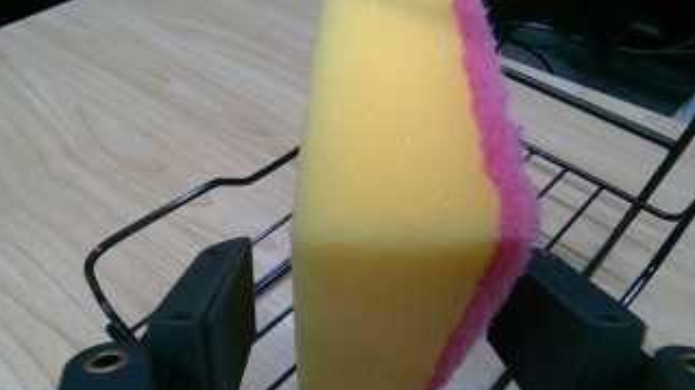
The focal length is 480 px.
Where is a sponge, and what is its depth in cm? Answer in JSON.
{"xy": [415, 227], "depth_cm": 5.5}
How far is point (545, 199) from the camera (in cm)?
25.9
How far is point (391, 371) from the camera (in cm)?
7.3
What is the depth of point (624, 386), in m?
0.072
